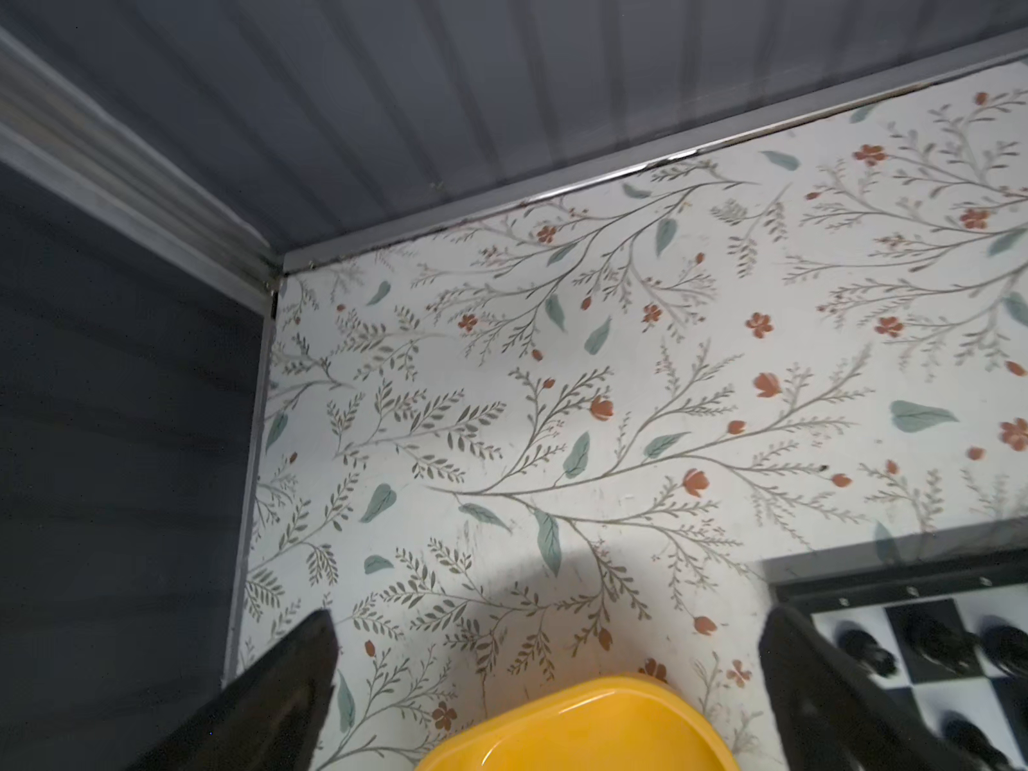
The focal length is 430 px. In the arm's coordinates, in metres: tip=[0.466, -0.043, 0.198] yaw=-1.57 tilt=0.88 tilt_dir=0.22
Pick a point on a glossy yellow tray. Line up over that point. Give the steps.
Glossy yellow tray: pixel (613, 721)
Spot straight below the gripper: (621, 597)
Error right in the picture ~ -0.008 m
Error up in the picture ~ -0.058 m
Picture right, in the arm's axes = (cos(yaw), sin(yaw)) = (cos(-1.57), sin(-1.57)) = (0.001, -1.000)
Picture up, in the arm's axes = (-sin(yaw), cos(yaw)) = (1.000, 0.001)
Move = error right * picture right + error up * picture up = -0.008 * (0.001, -1.000) + (-0.058) * (1.000, 0.001) = (-0.058, 0.008) m
New position = tip + move = (0.466, -0.043) + (-0.058, 0.008) = (0.408, -0.035) m
Distance to move = sqrt((-0.058)**2 + 0.008**2) = 0.059 m
Lined up before the move (within 0.02 m)? 0.059 >= 0.02, so no
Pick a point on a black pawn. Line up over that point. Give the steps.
Black pawn: pixel (866, 646)
Spot straight below the gripper: (621, 597)
Error right in the picture ~ 0.117 m
Error up in the picture ~ -0.019 m
Picture right, in the arm's axes = (cos(yaw), sin(yaw)) = (cos(-1.57), sin(-1.57)) = (0.001, -1.000)
Picture up, in the arm's axes = (-sin(yaw), cos(yaw)) = (1.000, 0.001)
Move = error right * picture right + error up * picture up = 0.117 * (0.001, -1.000) + (-0.019) * (1.000, 0.001) = (-0.019, -0.117) m
New position = tip + move = (0.466, -0.043) + (-0.019, -0.117) = (0.447, -0.160) m
Distance to move = sqrt((-0.019)**2 + (-0.117)**2) = 0.119 m
Lined up before the move (within 0.02 m)? 0.119 >= 0.02, so no
